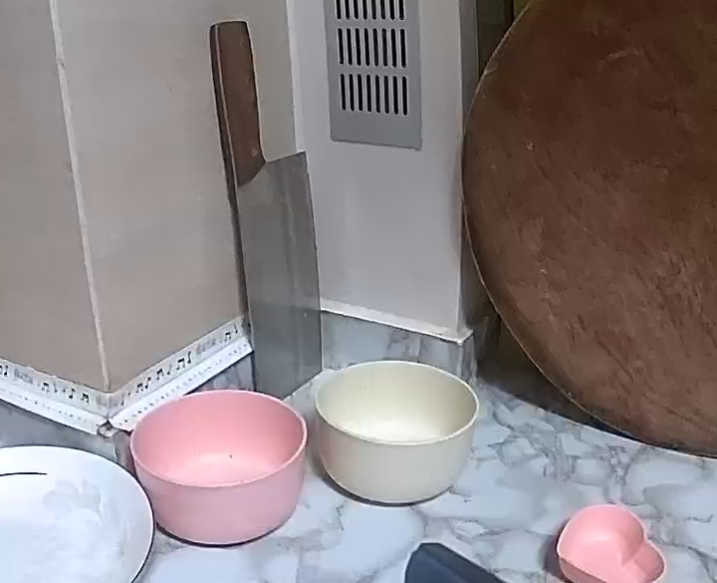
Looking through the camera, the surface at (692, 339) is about 510 mm away.
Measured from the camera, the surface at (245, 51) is 504 mm away.
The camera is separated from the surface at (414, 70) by 546 mm.
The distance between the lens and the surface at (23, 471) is 458 mm.
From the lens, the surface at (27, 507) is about 446 mm away.
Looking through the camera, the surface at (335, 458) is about 477 mm away.
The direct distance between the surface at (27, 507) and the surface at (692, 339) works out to 487 mm.
